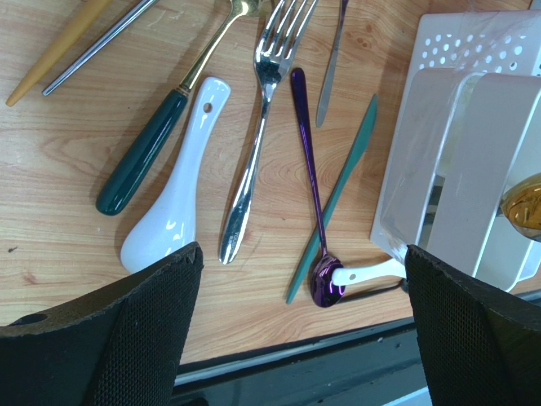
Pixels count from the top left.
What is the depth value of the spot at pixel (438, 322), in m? 0.11 m
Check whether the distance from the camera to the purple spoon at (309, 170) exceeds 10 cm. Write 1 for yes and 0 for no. 1
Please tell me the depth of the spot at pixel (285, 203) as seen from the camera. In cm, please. 29 cm
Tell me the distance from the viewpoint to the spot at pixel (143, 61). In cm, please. 21 cm
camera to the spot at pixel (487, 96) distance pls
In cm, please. 19 cm
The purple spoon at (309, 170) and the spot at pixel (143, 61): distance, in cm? 13 cm
